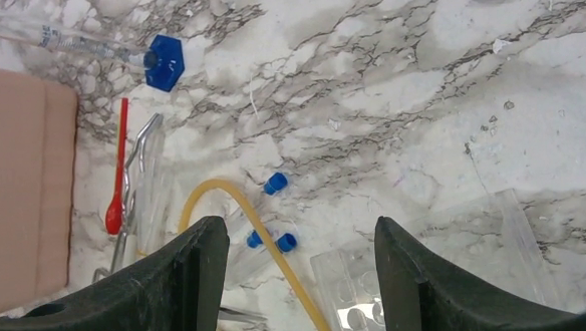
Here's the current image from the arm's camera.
point (508,188) observed depth - 254 millimetres.
point (88,155) observed depth - 509 millimetres.
point (112,230) observed depth - 468 millimetres.
point (453,26) observed depth - 274 millimetres.
point (471,113) observed depth - 267 millimetres.
